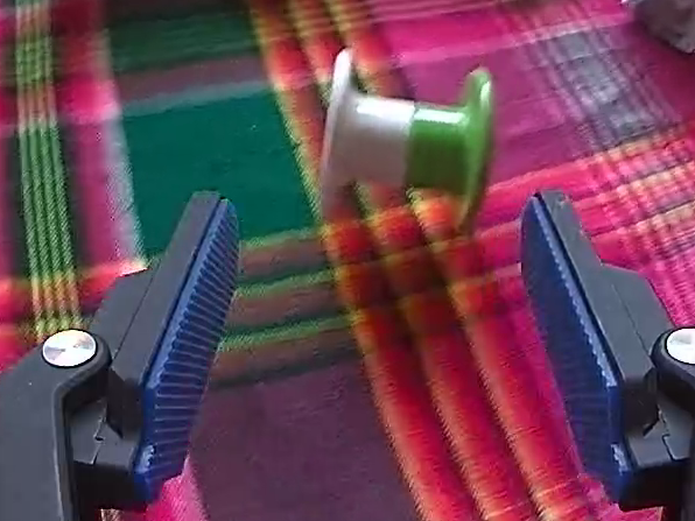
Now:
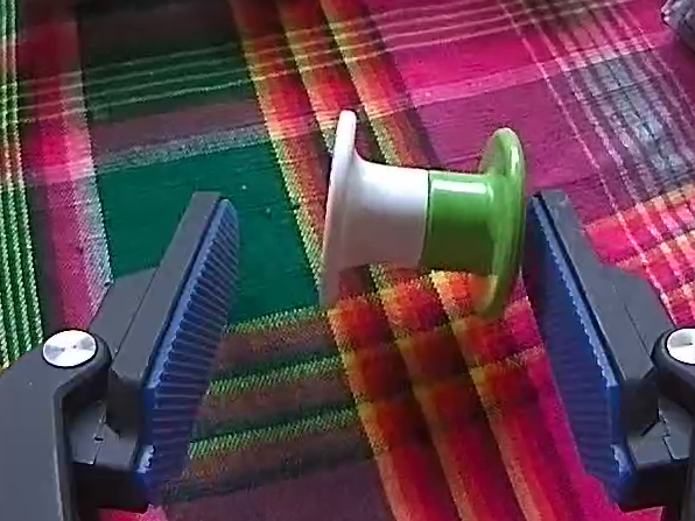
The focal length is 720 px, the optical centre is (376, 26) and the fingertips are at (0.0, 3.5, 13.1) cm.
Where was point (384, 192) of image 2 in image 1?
[374, 120]
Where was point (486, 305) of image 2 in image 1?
[461, 223]
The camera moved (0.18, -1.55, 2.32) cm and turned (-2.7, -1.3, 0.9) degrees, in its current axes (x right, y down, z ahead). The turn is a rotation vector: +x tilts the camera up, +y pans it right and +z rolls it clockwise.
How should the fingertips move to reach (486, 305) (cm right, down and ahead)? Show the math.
Same point in image 1: (461, 223)
Lens distortion: too large to triangulate
Depth ≈ 11.1 cm
Right of the camera ≈ 1.8 cm
Down from the camera ≈ 4.6 cm
Offset = (right, down, depth) - fingertips = (1.8, 4.6, 11.1) - (0.0, 3.5, 13.1) = (1.8, 1.1, -2.0) cm
Would closing now pinch that exact spot? yes
